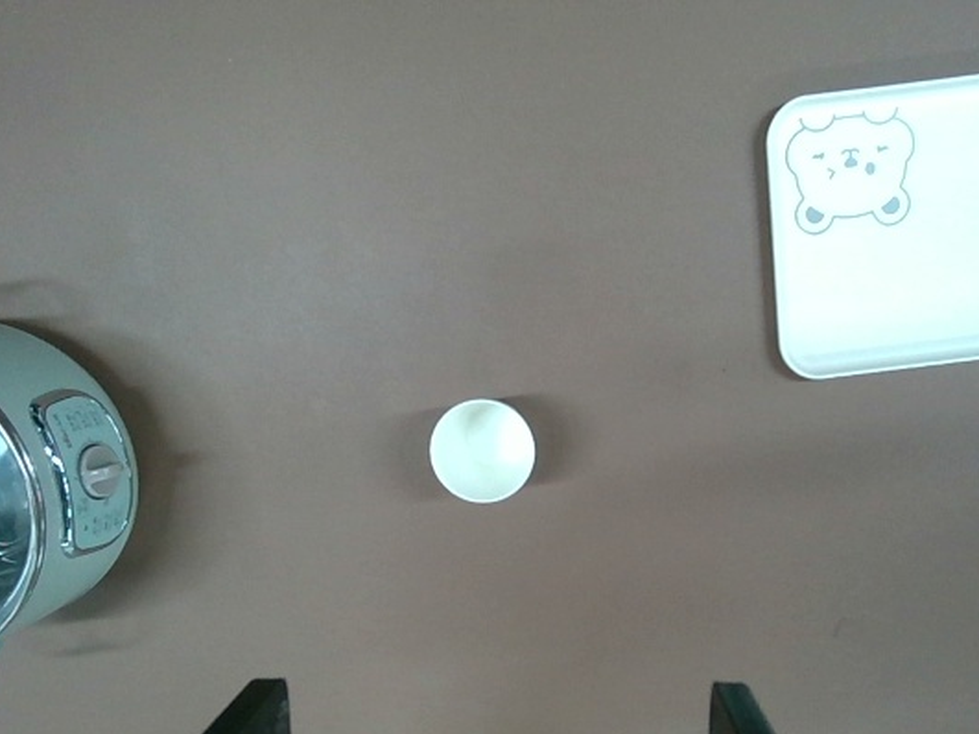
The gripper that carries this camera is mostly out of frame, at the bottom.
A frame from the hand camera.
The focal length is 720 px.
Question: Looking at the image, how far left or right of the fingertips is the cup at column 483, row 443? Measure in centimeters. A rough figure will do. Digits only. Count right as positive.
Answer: -4

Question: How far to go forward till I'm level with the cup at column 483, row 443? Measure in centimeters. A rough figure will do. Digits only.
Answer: 40

